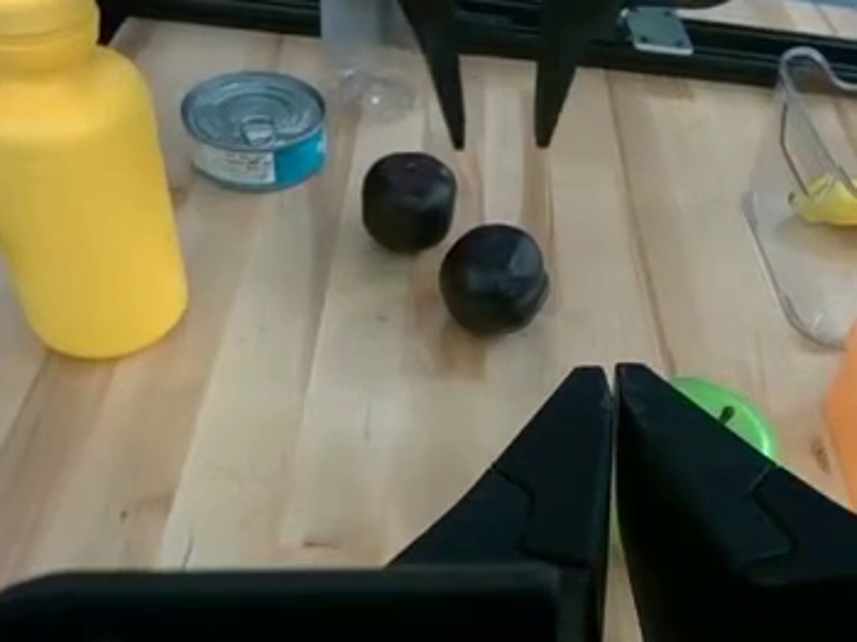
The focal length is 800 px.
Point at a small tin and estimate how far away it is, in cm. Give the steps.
Pixel: (250, 111)
Edges: (189, 131), (324, 131)
Span in pixels = 324 - 189 = 135 px
Actual span ~ 7.7 cm
Depth = focal length * actual span / span in pixels = 800 * 7.7 / 135 = 45.6 cm
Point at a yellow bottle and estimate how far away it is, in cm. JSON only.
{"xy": [45, 118], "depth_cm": 29.4}
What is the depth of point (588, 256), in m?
0.489
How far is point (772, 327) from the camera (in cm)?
47.0
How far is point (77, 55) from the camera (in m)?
0.297
